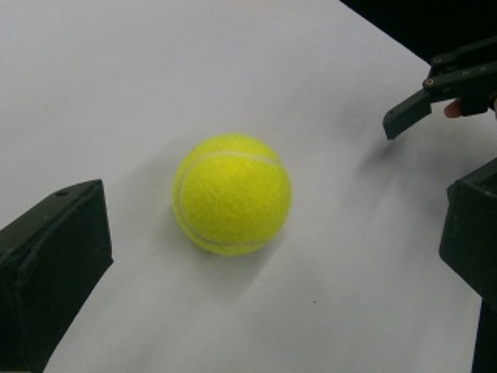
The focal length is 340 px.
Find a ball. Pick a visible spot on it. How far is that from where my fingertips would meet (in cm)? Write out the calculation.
Where the fingertips would meet: at (269, 192), depth ≈ 11.2 cm
Ball: at (233, 193), depth ≈ 16.0 cm
Forward = object depth − fingertip depth = 16.0 − 11.2 = 4.8 cm
Right of the fingertips ≈ -1.3 cm
Down from the fingertips ≈ 0.1 cm
Straight-line distance = √(forward² + right² + down²) = √(4.8² + (-1.3)² + 0.1²) = 5.0 cm
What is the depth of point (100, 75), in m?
0.247
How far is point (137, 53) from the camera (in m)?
0.270
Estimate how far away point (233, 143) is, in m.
0.173
